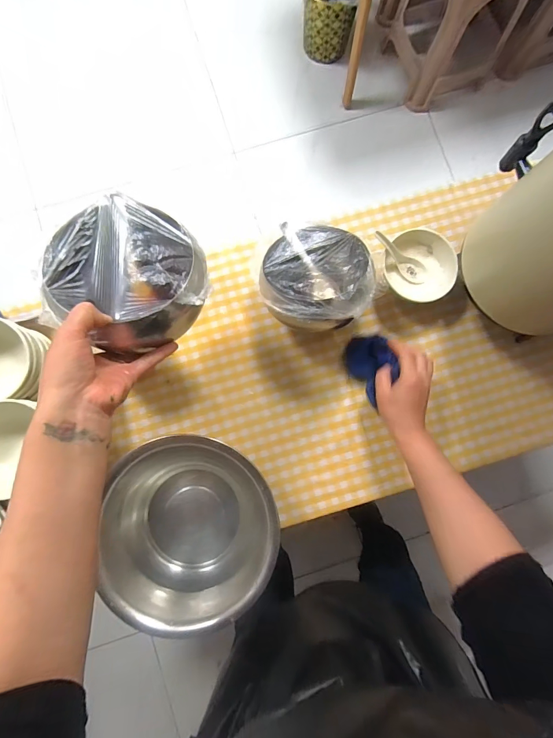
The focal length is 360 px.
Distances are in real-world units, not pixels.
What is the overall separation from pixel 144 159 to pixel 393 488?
55.06 inches

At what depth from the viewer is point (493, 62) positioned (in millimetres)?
1386

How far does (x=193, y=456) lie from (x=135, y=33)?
1819 millimetres

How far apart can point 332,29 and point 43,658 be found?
1.876m

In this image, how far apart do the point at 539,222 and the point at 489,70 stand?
4.760 feet

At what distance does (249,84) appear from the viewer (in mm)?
1493

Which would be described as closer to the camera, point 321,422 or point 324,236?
point 324,236

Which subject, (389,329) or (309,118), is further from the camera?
(309,118)

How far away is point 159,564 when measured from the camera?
544 millimetres

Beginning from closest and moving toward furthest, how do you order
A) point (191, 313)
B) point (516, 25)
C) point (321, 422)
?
1. point (191, 313)
2. point (321, 422)
3. point (516, 25)

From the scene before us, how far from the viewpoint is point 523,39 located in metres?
1.324

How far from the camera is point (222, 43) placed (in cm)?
155.6

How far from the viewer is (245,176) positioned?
144.2 centimetres

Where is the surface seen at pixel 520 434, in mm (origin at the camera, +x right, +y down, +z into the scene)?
(430, 115, 636)

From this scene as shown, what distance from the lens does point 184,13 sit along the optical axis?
1.544 metres

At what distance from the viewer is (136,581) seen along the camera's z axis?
0.532 meters

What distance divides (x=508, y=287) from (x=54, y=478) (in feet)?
1.984

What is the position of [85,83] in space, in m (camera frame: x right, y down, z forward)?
(-0.677, -1.014, 1.284)

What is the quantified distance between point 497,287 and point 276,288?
327 mm

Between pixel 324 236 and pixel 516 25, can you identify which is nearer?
pixel 324 236

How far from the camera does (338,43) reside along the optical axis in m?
1.380

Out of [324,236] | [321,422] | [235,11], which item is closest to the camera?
[324,236]

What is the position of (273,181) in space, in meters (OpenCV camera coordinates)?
(-0.013, -0.753, 1.449)
